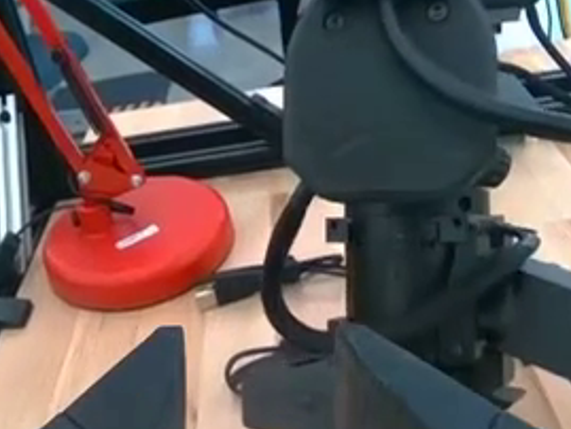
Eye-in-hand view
Input: From this vantage point, how far off is the surface at (x=355, y=275)?
Output: around 0.259 m
Input: I'm trying to figure out if the surface at (x=347, y=156) or the surface at (x=563, y=245) is closer to the camera. Which?
Output: the surface at (x=347, y=156)
Input: How far is the surface at (x=115, y=287) located from the surface at (x=347, y=156)?
Output: around 0.308 m
Input: Let me know the depth of the surface at (x=124, y=332).
Output: around 0.451 m
